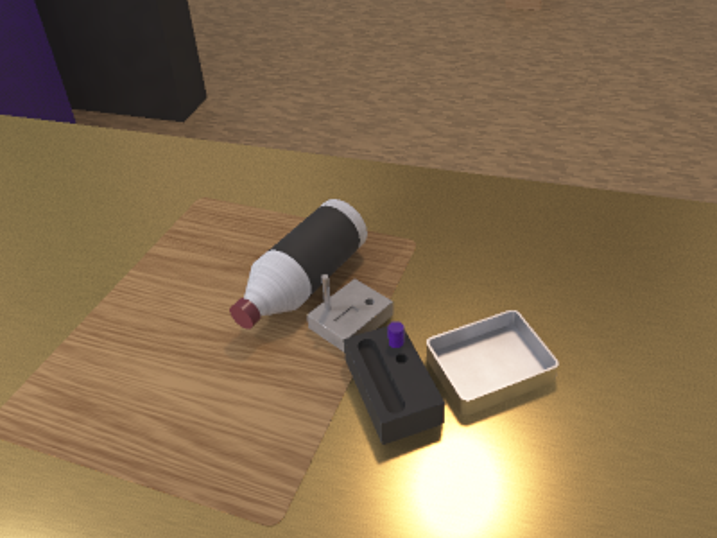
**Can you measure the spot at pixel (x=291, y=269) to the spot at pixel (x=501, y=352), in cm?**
about 23.2 cm

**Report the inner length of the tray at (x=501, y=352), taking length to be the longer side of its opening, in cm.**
about 10.2 cm

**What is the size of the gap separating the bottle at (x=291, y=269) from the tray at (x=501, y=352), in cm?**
about 13.8 cm

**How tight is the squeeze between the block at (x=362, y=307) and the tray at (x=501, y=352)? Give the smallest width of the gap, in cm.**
about 6.3 cm

